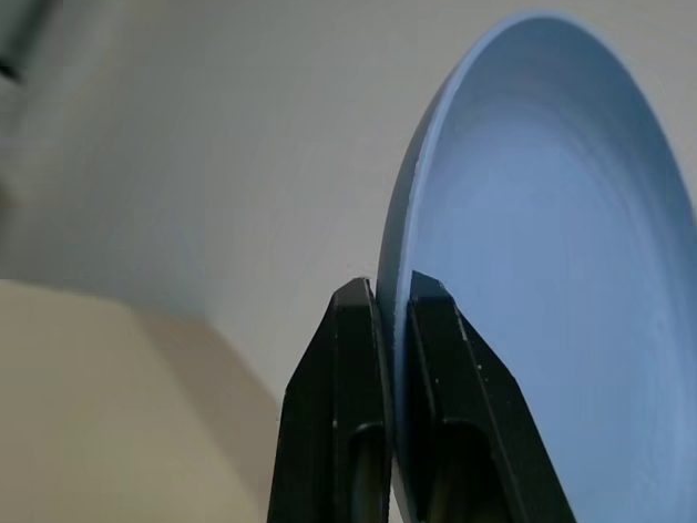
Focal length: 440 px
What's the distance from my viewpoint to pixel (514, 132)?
The z-distance from the camera to pixel (514, 132) is 0.142 m.
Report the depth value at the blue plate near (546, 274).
The blue plate near (546, 274) lies at roughly 0.153 m from the camera.
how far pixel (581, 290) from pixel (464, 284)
The estimated distance from pixel (464, 284) to pixel (581, 290) is 0.071 m.
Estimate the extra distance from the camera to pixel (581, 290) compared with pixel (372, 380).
The depth of pixel (581, 290) exceeds that of pixel (372, 380) by 0.104 m.
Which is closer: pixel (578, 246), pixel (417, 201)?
Of pixel (578, 246) and pixel (417, 201), the lower depth value goes to pixel (417, 201).
